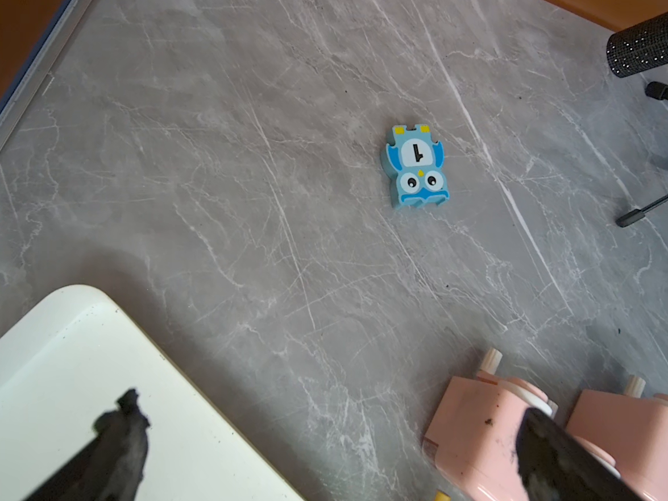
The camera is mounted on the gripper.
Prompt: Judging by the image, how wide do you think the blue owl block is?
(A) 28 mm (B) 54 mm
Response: B

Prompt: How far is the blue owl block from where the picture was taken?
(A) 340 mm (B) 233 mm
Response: A

